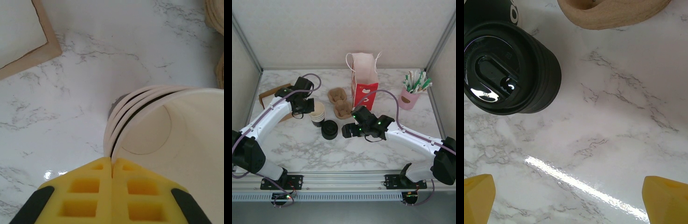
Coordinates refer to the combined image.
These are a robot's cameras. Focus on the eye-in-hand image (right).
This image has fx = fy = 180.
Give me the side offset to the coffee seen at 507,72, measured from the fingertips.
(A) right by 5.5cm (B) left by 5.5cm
(B) left by 5.5cm
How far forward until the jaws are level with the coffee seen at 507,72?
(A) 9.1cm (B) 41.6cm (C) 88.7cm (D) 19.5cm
(A) 9.1cm
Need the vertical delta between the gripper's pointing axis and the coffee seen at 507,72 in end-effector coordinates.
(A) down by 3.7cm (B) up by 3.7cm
(B) up by 3.7cm
